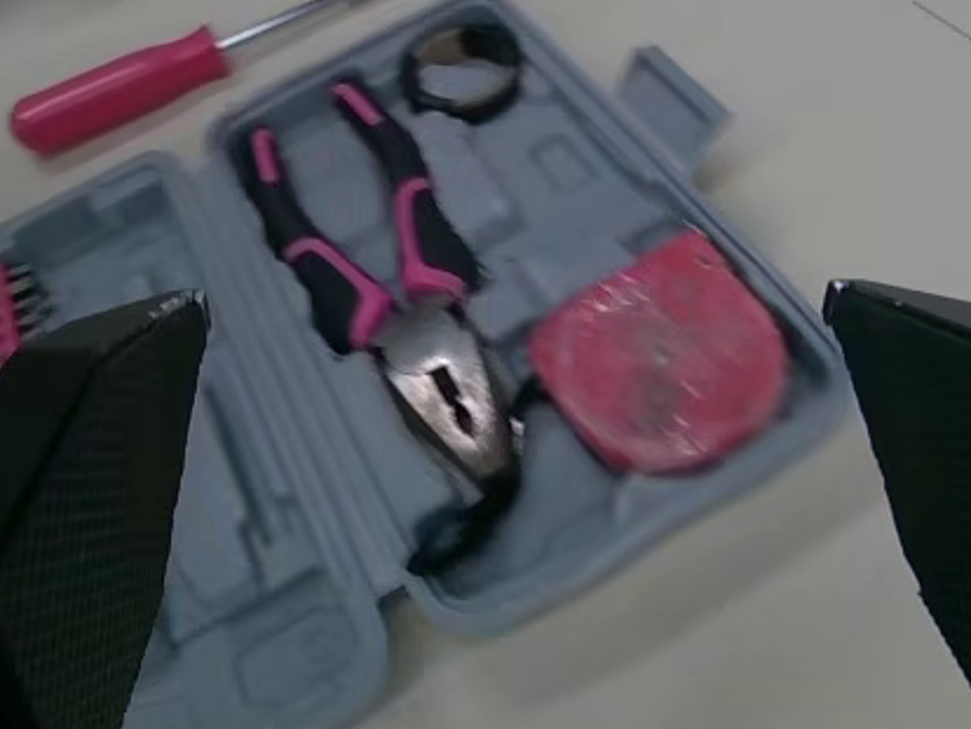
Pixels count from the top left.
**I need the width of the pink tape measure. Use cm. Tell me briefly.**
Around 5.8cm across.

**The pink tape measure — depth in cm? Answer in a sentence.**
I'd say 23.0cm.

